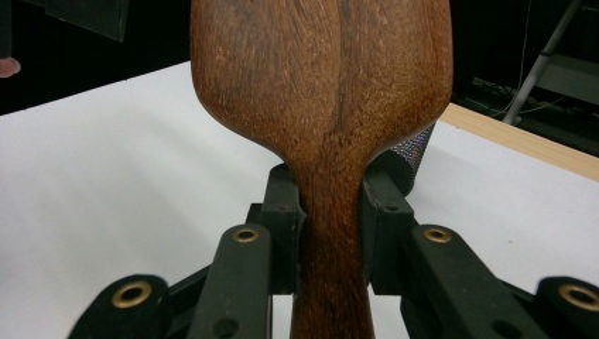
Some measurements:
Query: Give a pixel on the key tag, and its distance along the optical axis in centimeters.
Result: I can't find the key tag in this picture.
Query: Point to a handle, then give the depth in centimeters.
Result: (332, 233), 7.3 cm
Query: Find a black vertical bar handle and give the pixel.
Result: I can't tell, because I don't see any black vertical bar handle.
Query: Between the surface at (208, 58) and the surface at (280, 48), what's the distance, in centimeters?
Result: ~1.7 cm
